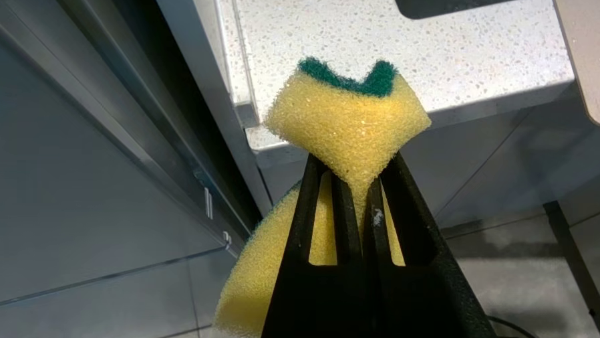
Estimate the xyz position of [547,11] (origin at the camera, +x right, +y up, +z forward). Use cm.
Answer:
(23.9, 15.1, 39.8)

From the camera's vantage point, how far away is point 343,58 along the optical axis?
389 millimetres

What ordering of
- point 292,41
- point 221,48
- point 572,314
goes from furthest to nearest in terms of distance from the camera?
point 572,314 > point 292,41 > point 221,48

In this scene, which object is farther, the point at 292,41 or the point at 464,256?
the point at 464,256

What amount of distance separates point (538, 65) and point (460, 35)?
0.074 metres

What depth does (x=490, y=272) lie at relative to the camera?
1.150 m

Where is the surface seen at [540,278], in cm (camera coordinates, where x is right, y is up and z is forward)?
(64.2, -29.2, 113.3)

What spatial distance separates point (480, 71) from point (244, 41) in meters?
0.216

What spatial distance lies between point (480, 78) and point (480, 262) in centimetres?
91.7

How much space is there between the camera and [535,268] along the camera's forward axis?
3.748 ft

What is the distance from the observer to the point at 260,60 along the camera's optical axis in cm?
39.1

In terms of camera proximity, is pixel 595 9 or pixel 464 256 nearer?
pixel 595 9

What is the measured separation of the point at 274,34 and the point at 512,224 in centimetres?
104.2

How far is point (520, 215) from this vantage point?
1195mm

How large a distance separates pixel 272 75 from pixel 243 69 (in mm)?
46

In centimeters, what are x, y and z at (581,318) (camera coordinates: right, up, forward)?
(72.5, -38.4, 108.9)

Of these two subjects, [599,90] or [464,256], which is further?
[464,256]

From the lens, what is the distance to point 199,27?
0.757ft

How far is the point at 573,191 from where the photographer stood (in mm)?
996

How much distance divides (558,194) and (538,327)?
1.206 feet

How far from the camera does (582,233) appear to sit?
102.1 cm

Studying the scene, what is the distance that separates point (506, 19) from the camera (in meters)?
0.396

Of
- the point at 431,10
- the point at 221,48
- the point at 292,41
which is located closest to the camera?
the point at 221,48
